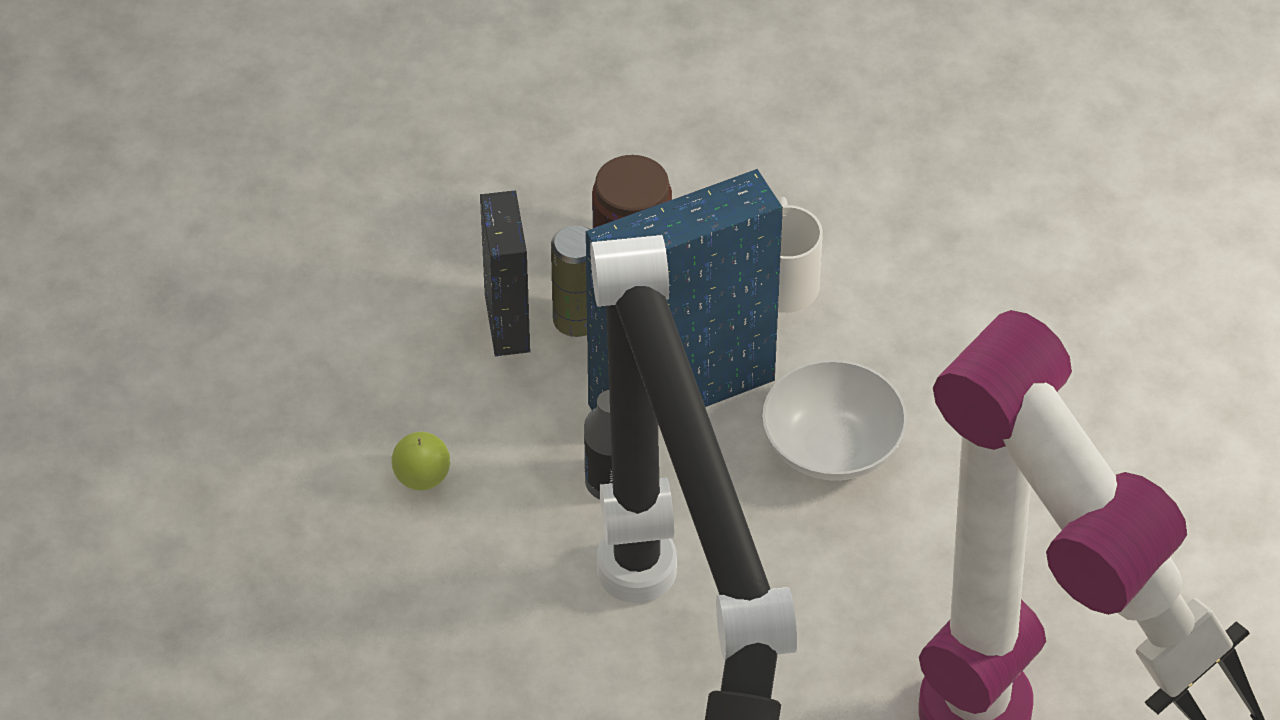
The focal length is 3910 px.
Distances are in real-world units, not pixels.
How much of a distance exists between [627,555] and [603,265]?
0.399 meters

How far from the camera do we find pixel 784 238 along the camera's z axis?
14.120ft

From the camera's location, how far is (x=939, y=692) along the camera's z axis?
3.885 meters

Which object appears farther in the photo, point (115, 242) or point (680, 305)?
point (115, 242)

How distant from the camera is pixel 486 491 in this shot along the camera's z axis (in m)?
4.137

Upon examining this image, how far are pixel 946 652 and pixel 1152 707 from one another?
29.5 centimetres

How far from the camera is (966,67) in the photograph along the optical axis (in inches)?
177.85

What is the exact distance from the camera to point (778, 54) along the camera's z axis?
4.530m

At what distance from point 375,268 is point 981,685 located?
0.908 metres

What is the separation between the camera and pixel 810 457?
4.160 meters

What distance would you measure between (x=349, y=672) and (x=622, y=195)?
2.016ft

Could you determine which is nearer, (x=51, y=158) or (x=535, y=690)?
(x=535, y=690)

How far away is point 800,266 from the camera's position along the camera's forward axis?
423.1cm

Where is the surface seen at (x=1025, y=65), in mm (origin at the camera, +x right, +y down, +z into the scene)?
(446, -340, 4519)

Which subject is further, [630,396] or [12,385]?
[12,385]

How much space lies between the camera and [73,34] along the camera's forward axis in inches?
179.07

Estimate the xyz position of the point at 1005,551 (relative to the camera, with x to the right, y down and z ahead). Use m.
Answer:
(0.346, 0.181, 3.697)
